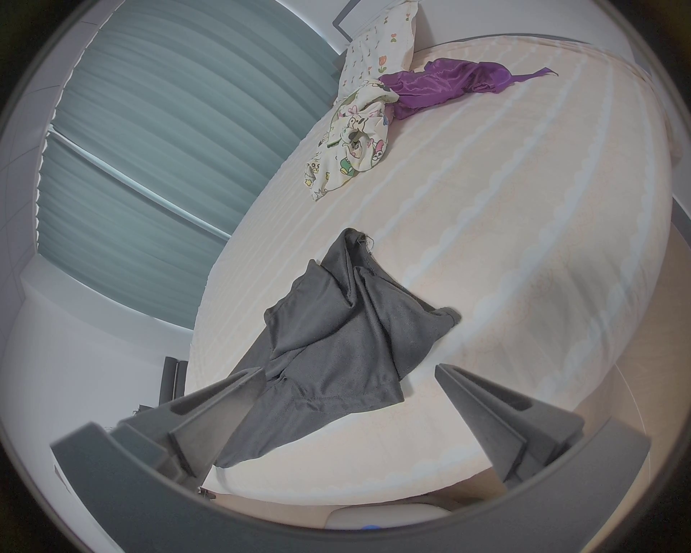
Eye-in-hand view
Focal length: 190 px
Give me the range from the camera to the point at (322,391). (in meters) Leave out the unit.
0.177

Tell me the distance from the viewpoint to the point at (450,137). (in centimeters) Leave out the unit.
21.8

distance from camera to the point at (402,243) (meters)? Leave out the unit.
0.208

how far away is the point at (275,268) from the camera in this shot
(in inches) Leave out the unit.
16.5

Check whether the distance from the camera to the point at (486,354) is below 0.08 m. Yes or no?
no

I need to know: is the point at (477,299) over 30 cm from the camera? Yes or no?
no

